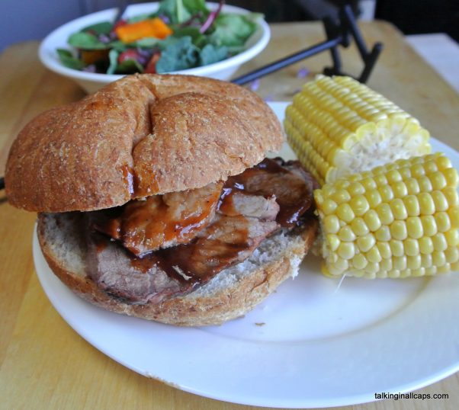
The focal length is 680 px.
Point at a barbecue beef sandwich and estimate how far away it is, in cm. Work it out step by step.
Location: (165, 198)
Edge pixels: (10, 157), (314, 235)
Apparent size = √((314 − 10)² + (235 − 157)²) = 314 px
True size ≈ 12.5 cm
Depth = focal length × true size / apparent size = 680 × 12.5 / 314 = 27.1 cm
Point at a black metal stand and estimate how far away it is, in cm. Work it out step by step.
Location: (332, 43)
Edge pixels: (231, 80), (380, 43)
Apparent size = √((380 − 231)² + (80 − 43)²) = 154 px
True size ≈ 10.6 cm
Depth = focal length × true size / apparent size = 680 × 10.6 / 154 = 46.8 cm
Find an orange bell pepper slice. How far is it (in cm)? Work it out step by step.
Location: (143, 30)
Edge pixels: (116, 33), (170, 27)
Apparent size = √((170 − 116)² + (33 − 27)²) = 54 px
True size ≈ 3.8 cm
Depth = focal length × true size / apparent size = 680 × 3.8 / 54 = 47.9 cm
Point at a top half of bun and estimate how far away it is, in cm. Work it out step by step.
Location: (138, 142)
Edge pixels: (5, 174), (273, 113)
Apparent size = √((273 − 5)² + (174 − 113)²) = 275 px
True size ≈ 10.7 cm
Depth = focal length × true size / apparent size = 680 × 10.7 / 275 = 26.5 cm
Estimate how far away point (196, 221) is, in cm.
27.5
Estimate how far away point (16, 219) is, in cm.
35.5
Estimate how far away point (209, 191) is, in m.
0.28
